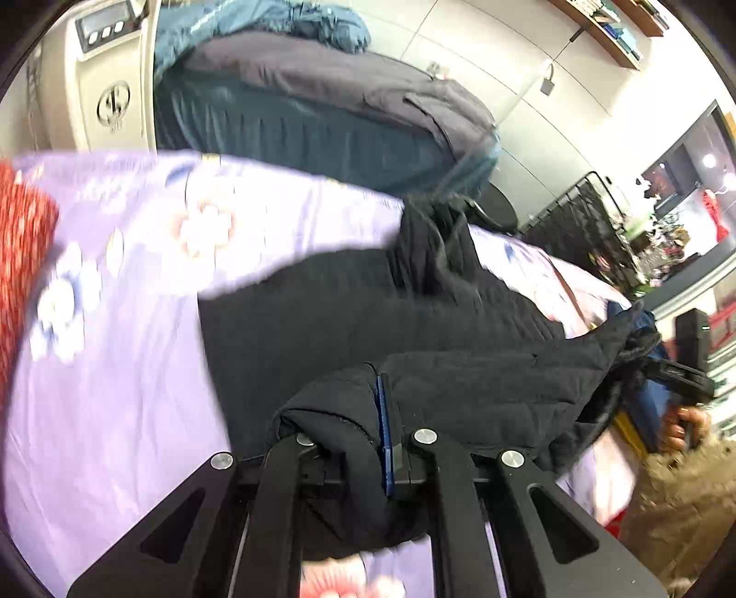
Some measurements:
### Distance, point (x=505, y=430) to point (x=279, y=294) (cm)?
23.5

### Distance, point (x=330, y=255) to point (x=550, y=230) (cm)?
131.6

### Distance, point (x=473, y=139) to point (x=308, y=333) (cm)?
80.3

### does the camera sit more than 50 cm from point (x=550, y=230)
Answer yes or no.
Yes.

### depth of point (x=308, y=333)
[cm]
25.6

